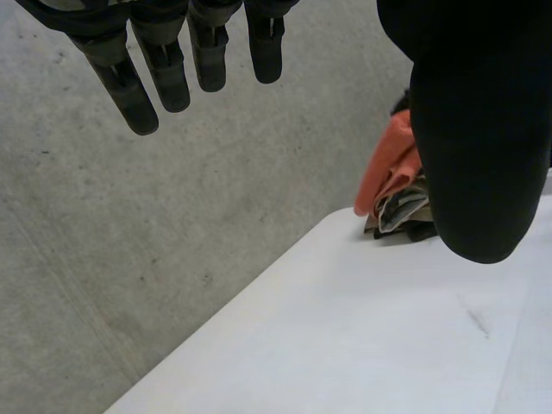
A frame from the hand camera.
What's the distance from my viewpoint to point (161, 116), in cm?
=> 70.8 cm
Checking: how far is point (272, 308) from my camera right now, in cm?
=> 61.6 cm
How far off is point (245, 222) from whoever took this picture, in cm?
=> 80.6 cm
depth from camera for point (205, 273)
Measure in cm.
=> 72.2 cm
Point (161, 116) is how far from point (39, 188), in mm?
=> 269 mm
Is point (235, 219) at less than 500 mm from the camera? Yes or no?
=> No
